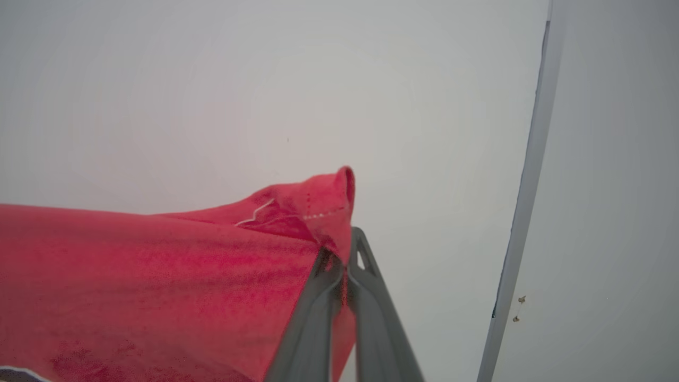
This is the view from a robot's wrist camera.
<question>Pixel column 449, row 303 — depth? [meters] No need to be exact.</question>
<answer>0.35 m</answer>
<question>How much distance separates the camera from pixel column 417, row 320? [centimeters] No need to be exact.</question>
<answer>34 cm</answer>
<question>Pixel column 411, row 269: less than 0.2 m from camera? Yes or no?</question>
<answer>No</answer>
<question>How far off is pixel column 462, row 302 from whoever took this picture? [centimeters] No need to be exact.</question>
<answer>35 cm</answer>
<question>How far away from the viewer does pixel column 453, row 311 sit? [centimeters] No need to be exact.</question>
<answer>35 cm</answer>
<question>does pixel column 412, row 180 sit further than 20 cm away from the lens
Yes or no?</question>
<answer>Yes</answer>
